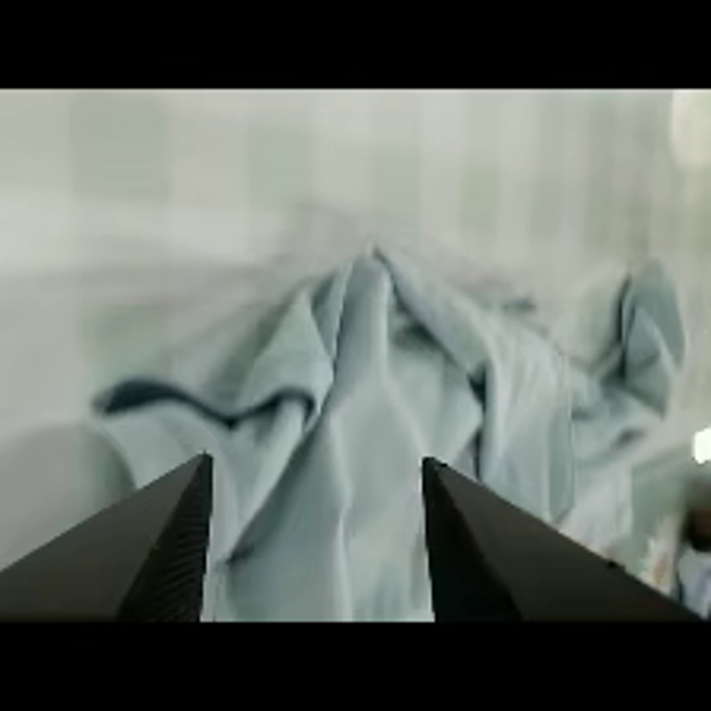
How far away from the viewer does the surface at [420, 119] sit?
About 15.5 inches from the camera.
Checking: how far is the surface at [423, 277] from my camera right now?
It's about 16.1 inches away.
Which would the camera see as farther away: the surface at [322, 198] or the surface at [595, 360]?
The surface at [595, 360], by depth.
Work out how far the surface at [518, 379] is from the camera's viewpoint.
19.4 inches from the camera.
What depth would a depth sensor at the camera report for the surface at [579, 258]?
Looks like 21.1 inches.
Distance of the surface at [512, 350] from the lens?
The depth is 19.1 inches.
